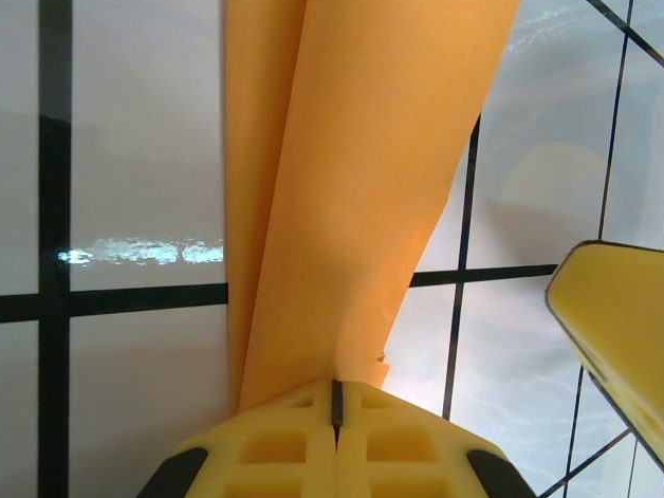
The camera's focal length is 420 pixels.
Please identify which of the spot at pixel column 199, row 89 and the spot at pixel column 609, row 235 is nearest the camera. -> spot at pixel column 199, row 89
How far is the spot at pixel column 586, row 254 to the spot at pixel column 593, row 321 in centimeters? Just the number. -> 1.4
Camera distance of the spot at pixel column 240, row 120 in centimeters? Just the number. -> 7.5
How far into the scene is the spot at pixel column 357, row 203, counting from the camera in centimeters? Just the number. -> 8.3
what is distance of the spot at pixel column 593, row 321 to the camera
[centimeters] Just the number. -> 7.8
